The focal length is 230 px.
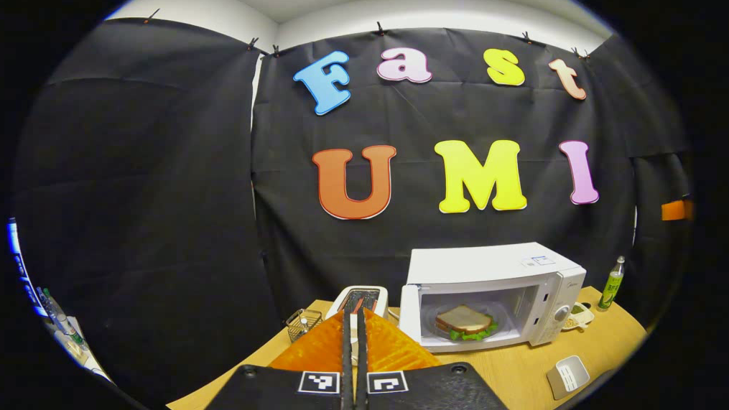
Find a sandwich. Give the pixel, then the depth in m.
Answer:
(465, 322), 0.453 m

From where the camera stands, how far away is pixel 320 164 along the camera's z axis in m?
0.84

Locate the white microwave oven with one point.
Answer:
[490,291]

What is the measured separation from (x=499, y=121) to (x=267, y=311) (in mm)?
1302

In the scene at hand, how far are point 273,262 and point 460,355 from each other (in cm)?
76.6

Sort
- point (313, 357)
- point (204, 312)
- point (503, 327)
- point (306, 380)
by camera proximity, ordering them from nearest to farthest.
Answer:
point (306, 380) < point (313, 357) < point (503, 327) < point (204, 312)

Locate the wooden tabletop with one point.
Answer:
(518, 374)

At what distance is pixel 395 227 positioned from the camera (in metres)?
0.81

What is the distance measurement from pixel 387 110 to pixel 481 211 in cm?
56.0

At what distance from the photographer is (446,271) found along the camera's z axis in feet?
1.41

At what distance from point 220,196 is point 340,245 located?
1.606ft

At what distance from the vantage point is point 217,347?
58.8cm

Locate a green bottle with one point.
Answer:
(613,283)

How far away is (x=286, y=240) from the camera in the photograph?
85.1 centimetres

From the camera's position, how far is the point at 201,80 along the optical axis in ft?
1.93

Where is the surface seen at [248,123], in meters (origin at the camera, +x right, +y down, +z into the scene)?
(-0.471, -0.384, 0.796)

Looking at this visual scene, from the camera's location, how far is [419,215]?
80.1 cm

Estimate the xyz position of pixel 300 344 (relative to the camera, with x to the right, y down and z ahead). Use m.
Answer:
(-0.031, 0.078, 0.090)

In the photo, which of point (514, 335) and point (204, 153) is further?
point (204, 153)

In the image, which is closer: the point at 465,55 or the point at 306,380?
the point at 306,380

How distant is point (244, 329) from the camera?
707 mm
